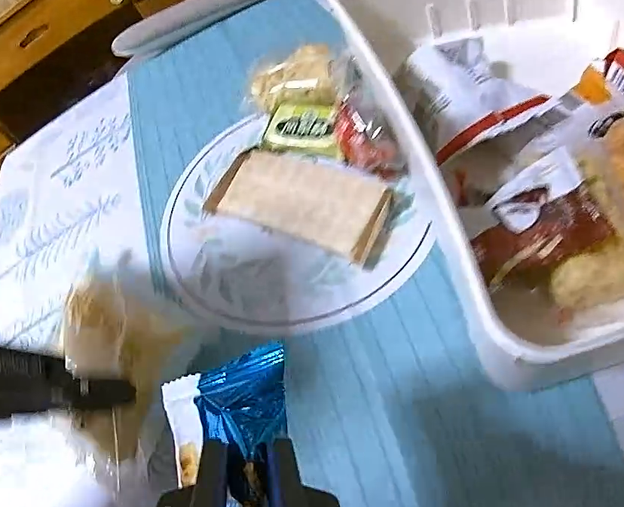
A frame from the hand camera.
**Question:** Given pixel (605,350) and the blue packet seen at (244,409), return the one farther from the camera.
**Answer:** pixel (605,350)

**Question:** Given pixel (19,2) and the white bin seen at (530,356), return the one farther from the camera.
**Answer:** pixel (19,2)

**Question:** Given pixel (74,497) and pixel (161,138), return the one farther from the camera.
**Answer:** pixel (161,138)

